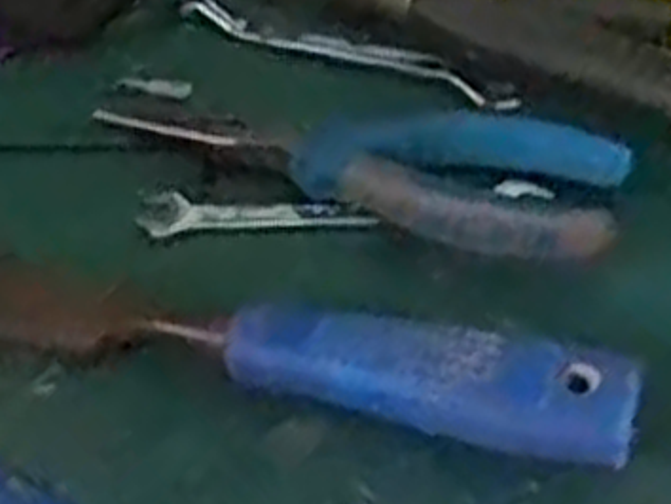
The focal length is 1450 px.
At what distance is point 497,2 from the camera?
474mm

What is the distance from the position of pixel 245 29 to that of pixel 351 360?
0.163 metres

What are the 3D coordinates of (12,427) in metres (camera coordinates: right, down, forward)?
(-0.085, 0.046, 0.373)

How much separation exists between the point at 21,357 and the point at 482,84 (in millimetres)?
173

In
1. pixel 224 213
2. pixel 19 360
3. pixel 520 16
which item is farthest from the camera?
pixel 520 16

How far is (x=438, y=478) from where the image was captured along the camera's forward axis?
0.367 m

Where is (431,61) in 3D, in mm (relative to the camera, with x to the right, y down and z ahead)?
(30, -61, 472)

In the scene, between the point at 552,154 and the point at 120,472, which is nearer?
the point at 120,472

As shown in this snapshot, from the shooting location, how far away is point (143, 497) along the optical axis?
1.177ft

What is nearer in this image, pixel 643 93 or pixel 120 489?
pixel 120 489

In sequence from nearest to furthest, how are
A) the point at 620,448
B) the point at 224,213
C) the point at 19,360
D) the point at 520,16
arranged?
1. the point at 620,448
2. the point at 19,360
3. the point at 224,213
4. the point at 520,16

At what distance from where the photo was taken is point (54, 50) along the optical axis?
18.85 inches

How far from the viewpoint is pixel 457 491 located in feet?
1.197

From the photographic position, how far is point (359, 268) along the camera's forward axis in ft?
1.364

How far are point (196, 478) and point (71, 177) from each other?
0.388 feet

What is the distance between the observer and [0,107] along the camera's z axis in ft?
1.515

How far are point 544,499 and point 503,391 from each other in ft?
0.098

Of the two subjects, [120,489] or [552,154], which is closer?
[120,489]

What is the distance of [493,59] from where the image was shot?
1.510 feet

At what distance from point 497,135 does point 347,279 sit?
2.75 inches

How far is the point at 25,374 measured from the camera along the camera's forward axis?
38.6 centimetres

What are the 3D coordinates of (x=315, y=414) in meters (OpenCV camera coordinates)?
(-0.005, 0.042, 0.377)

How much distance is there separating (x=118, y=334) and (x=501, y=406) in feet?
0.346
